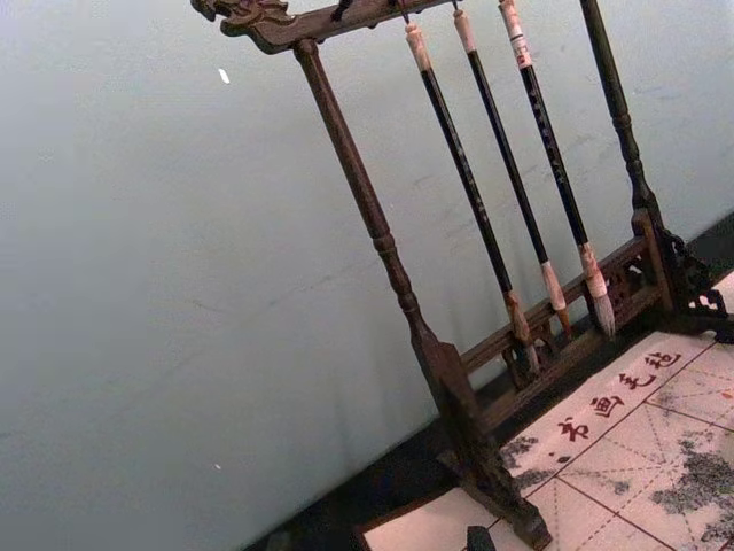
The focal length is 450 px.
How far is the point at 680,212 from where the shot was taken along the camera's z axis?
51.0 cm

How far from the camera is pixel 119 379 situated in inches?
13.31

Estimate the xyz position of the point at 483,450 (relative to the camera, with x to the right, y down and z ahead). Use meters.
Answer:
(0.060, 0.096, 0.238)

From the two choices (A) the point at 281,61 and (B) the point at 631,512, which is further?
(A) the point at 281,61

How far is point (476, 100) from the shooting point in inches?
15.65

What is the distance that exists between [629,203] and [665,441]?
30.5cm

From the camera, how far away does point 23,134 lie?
28.8 cm

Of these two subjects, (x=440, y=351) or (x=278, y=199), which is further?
(x=278, y=199)

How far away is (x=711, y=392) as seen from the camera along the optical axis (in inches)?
10.40

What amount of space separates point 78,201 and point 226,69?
0.137m

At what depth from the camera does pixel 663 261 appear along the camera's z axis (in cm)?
33.2

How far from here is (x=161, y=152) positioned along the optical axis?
1.040ft

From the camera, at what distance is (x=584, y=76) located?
431 mm

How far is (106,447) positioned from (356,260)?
0.796ft

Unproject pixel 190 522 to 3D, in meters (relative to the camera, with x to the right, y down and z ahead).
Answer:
(-0.148, 0.212, 0.373)

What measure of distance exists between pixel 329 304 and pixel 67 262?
0.194 metres

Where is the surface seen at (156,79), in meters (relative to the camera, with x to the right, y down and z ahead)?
(-0.146, -0.129, 0.307)

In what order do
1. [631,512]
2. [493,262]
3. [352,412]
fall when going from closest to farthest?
[631,512] → [493,262] → [352,412]

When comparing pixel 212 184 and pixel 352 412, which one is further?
pixel 352 412

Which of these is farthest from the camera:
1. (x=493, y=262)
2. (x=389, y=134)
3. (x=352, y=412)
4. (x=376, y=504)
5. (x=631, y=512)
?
(x=352, y=412)

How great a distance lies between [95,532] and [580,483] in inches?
14.04

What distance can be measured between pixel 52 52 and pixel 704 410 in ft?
1.478

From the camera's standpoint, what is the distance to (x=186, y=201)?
0.329 metres
